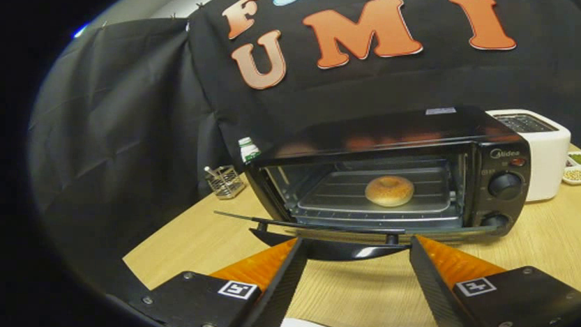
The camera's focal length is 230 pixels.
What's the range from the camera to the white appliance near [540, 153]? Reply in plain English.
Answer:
The distance between the lens and the white appliance near [540, 153] is 19.3 centimetres.
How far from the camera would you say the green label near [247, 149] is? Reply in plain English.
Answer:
Relative to the camera, the green label near [247, 149] sits at a depth of 74.4 centimetres.
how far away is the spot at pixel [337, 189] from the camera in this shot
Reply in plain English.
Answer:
Judging by eye, the spot at pixel [337, 189] is 46.1 centimetres from the camera.
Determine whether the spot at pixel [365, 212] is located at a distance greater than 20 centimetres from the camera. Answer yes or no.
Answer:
yes
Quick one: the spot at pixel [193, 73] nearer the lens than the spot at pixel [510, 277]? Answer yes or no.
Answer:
no
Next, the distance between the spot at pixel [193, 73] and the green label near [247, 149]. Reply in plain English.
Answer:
The spot at pixel [193, 73] and the green label near [247, 149] sit about 98.3 centimetres from each other.
